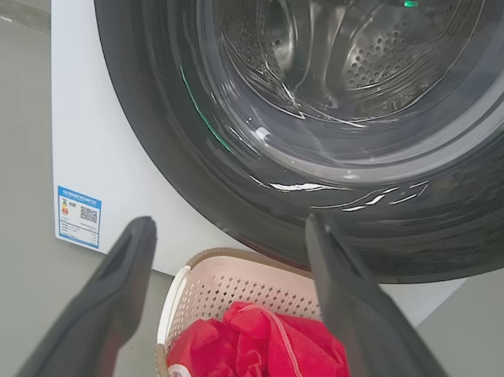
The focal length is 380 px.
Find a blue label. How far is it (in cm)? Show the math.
Position in the image: (80, 217)
Edge pixels: (57, 216), (100, 219)
Size in the image = √((100 - 57)² + (219 - 216)²) = 43 px
Real size ≈ 7.2 cm
Distance = focal length × real size / size in the image = 380 × 7.2 / 43 = 63.6 cm
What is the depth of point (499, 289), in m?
0.932
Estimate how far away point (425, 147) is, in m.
0.441
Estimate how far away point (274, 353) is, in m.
0.496
